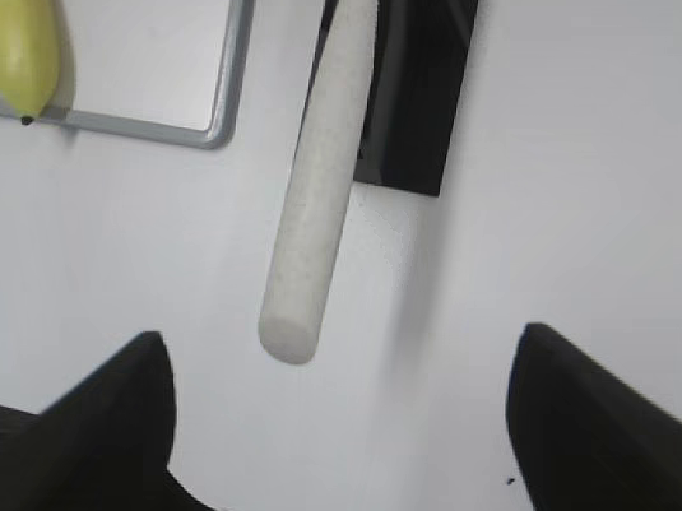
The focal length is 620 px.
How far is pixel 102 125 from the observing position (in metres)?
0.335

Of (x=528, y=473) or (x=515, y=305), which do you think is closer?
(x=528, y=473)

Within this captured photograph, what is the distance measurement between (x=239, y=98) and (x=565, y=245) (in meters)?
0.186

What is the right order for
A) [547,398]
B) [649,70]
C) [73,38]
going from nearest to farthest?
1. [547,398]
2. [649,70]
3. [73,38]

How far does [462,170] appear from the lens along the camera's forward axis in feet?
1.054

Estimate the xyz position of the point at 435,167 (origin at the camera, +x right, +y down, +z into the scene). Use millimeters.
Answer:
(49, -45, 320)

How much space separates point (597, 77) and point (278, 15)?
16.6 cm

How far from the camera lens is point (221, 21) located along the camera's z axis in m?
0.327

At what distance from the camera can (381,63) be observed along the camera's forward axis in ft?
0.683

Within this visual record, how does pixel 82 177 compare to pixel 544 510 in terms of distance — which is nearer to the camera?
pixel 544 510

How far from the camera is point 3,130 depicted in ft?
1.142

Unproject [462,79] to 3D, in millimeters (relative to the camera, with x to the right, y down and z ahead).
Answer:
(62, -90, 319)

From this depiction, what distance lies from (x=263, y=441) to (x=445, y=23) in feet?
0.750

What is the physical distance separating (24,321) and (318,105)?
246 mm

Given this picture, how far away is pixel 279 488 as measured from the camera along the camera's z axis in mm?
332

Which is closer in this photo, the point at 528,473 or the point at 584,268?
the point at 528,473

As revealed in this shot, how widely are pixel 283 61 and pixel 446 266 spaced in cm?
13.8

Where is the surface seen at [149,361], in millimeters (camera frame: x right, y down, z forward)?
(-32, 18, 107)

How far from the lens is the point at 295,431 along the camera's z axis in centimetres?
33.2

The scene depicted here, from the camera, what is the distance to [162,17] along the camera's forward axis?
0.330 meters

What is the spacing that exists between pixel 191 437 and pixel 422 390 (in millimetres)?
125

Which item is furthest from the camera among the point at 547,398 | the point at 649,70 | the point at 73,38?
the point at 73,38

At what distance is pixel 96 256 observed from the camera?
1.125 feet
